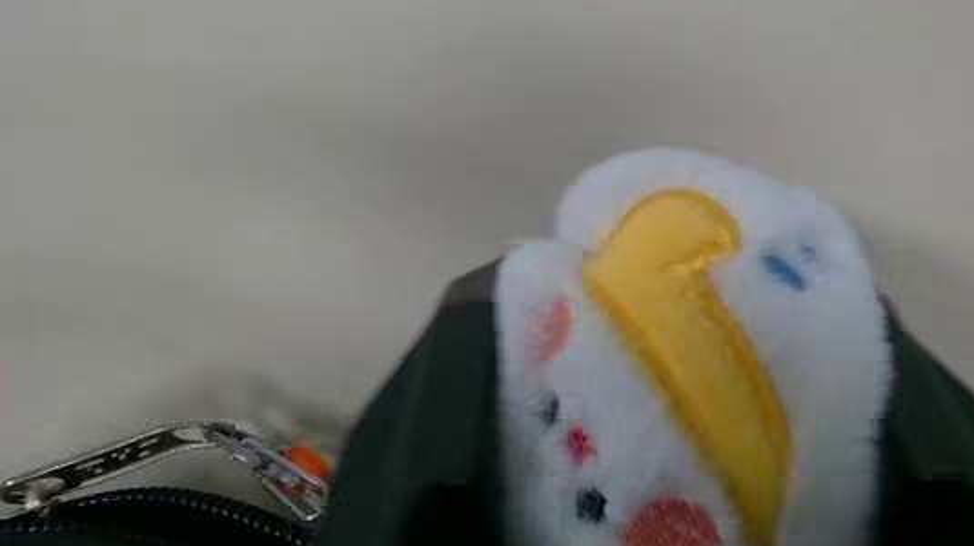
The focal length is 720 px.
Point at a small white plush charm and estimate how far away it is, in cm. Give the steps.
Pixel: (683, 381)
Edges: (499, 398), (885, 398)
Apparent span = 885 - 499 = 386 px
Real span: about 3.6 cm
Distance from the camera = focal length * real span / apparent span = 720 * 3.6 / 386 = 6.7 cm
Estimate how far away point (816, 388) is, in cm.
6.5
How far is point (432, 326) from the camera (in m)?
0.076
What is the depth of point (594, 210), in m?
0.081
